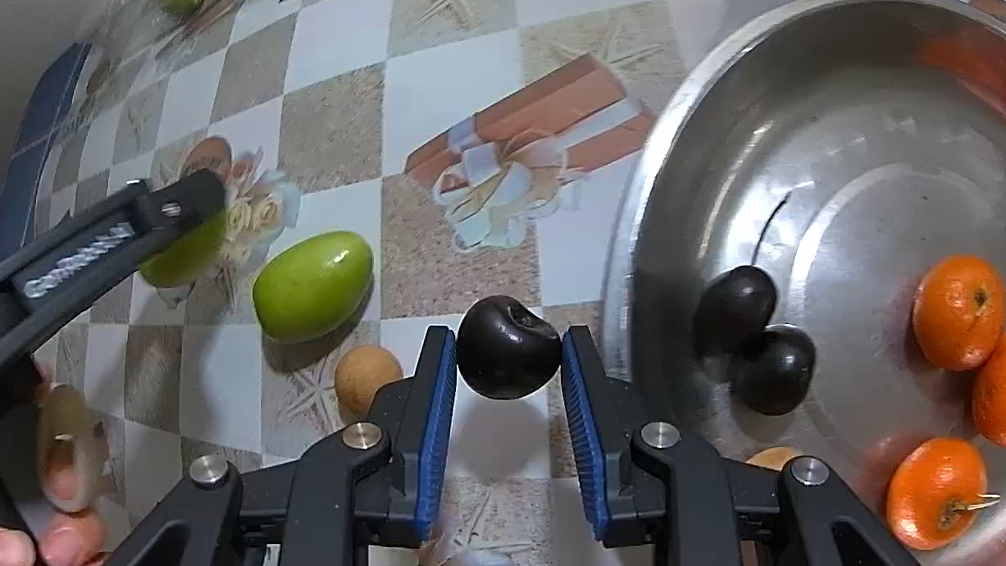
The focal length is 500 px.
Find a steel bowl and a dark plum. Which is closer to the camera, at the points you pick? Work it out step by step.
Steel bowl: at (678, 157), depth ≈ 14.9 cm
Dark plum: at (507, 346), depth ≈ 11.3 cm
Depths: 11.3 < 14.9
Closer to the camera: dark plum
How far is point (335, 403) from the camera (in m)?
0.19
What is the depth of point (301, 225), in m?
0.22
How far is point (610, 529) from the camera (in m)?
0.06
